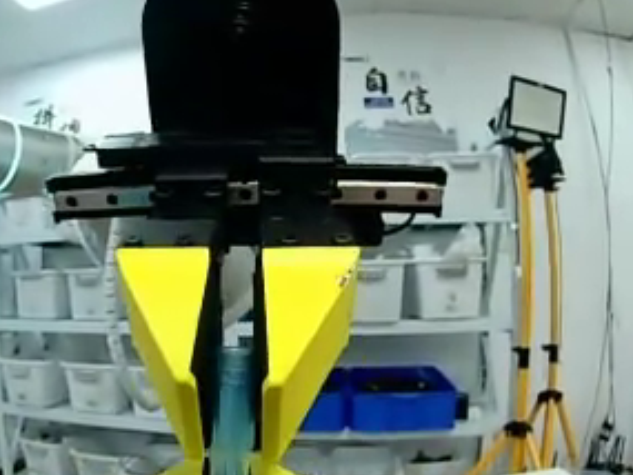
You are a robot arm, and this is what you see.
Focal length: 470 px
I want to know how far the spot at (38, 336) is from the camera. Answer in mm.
Approx. 2283 mm
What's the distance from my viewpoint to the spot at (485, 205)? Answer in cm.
Approx. 181.9 cm
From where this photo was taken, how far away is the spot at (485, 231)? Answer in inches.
Approx. 83.7 in
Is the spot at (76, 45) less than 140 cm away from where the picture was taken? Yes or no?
No
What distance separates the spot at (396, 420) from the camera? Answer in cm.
Approx. 165.3 cm
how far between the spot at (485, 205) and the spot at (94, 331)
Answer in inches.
Approx. 68.1 in
